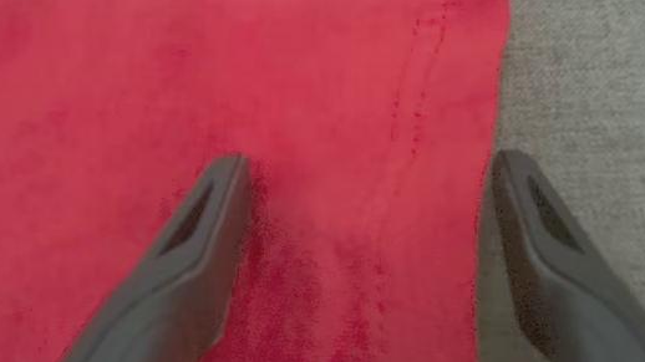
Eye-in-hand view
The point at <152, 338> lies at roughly 7.7 cm from the camera.
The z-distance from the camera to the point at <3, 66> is 14.2 cm.
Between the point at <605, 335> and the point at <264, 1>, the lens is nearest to the point at <605, 335>.
